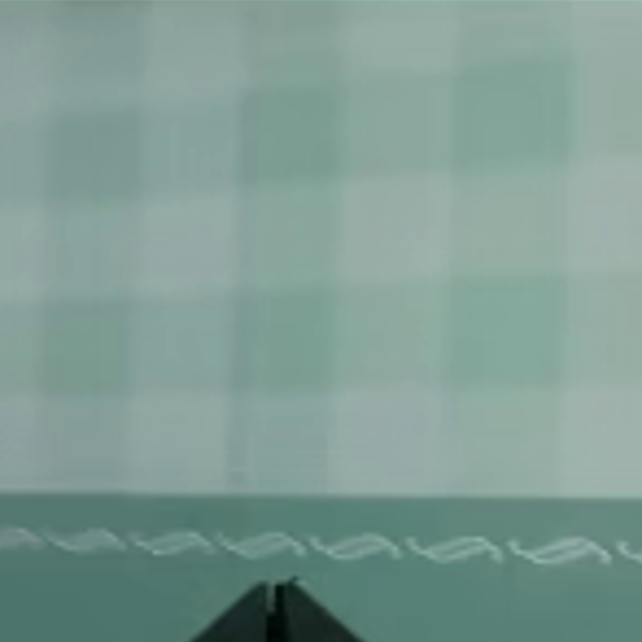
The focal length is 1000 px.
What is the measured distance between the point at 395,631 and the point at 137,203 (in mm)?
196

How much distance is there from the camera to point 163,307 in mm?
398

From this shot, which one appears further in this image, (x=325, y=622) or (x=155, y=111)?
(x=155, y=111)

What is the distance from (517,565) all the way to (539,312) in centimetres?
9.0

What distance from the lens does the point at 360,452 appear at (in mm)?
371

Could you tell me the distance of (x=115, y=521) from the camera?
1.290 ft

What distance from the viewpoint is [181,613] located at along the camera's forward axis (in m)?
0.38

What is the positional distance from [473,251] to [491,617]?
5.21 inches

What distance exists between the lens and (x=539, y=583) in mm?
351

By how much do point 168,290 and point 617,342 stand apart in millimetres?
171

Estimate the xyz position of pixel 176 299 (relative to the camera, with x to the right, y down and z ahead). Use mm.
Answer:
(-57, -9, 397)

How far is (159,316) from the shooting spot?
1.306 feet

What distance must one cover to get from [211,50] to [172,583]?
0.21 m

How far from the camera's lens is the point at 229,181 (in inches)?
15.64

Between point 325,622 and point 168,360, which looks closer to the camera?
point 325,622

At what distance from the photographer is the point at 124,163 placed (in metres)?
0.41

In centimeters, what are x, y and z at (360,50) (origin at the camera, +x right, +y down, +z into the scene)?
(1.4, -10.1, 39.0)

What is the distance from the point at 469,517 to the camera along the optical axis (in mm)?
359

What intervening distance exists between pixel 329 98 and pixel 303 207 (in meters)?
0.04

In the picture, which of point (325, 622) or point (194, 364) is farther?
point (194, 364)

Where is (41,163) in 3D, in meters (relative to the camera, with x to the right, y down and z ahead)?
(-0.117, -0.066, 0.420)
